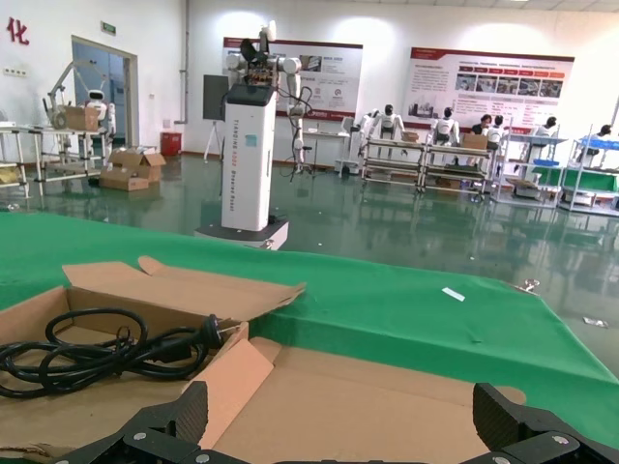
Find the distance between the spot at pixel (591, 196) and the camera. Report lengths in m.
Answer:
5.409 meters
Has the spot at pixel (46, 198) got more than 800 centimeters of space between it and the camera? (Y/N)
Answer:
N
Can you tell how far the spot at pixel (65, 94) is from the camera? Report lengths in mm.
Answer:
4972 millimeters
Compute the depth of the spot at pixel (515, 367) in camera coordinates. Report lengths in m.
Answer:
0.469 meters
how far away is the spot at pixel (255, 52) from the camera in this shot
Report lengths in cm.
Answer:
247.0 centimeters
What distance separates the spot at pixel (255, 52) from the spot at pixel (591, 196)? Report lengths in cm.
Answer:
533.5 centimeters
